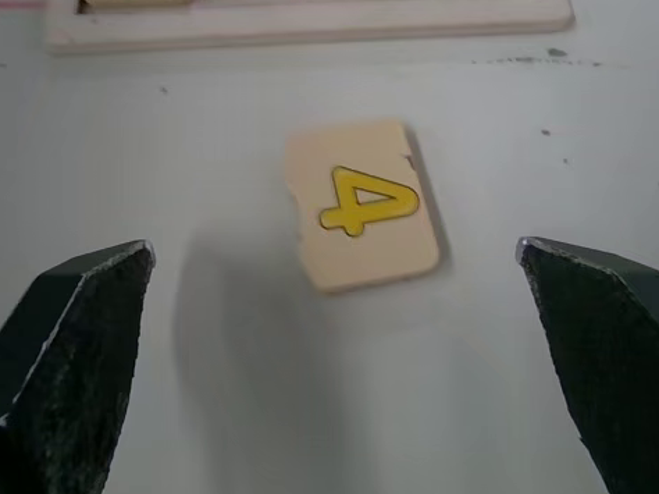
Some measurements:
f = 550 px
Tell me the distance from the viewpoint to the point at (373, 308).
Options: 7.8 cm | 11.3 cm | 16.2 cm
11.3 cm
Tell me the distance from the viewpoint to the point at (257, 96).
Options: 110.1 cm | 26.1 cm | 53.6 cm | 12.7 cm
12.7 cm
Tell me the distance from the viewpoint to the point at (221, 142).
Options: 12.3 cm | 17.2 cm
12.3 cm
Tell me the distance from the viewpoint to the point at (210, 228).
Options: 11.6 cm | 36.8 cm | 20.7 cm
11.6 cm
